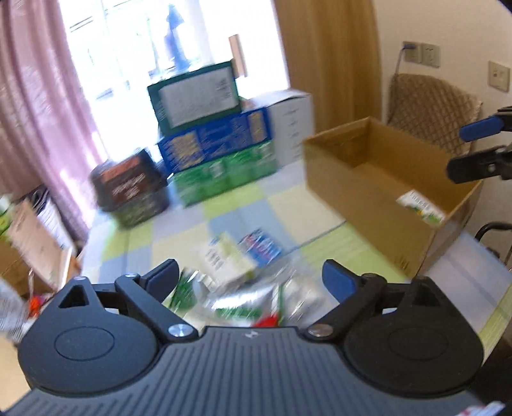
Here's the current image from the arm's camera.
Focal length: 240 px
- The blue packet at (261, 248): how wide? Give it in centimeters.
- approx. 5.2cm
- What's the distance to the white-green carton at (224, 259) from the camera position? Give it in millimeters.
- approx. 401mm
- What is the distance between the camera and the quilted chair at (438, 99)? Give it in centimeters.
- approx. 59.4cm
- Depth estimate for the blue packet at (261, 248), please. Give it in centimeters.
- approx. 41.1cm
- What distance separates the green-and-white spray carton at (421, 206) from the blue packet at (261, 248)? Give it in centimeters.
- approx. 33.0cm
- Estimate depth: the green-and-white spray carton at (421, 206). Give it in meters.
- approx. 0.388m
